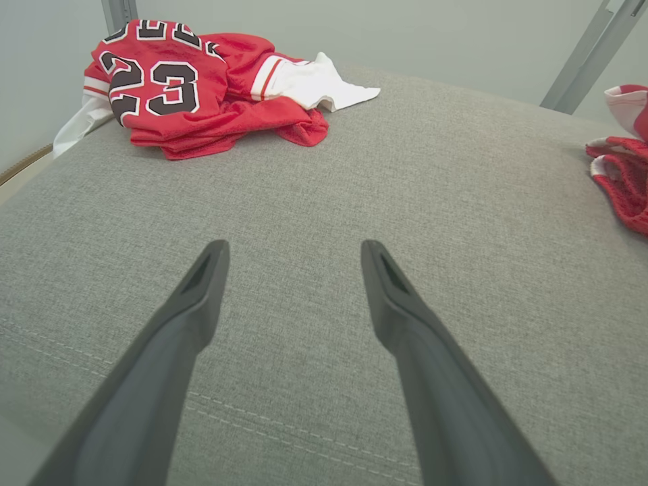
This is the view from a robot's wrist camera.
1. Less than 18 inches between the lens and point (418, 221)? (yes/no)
Yes.
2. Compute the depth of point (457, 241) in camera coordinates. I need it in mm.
244 millimeters.
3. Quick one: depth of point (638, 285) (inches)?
10 inches.
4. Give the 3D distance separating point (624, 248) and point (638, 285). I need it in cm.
3 centimeters.
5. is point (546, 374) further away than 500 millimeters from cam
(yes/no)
No.
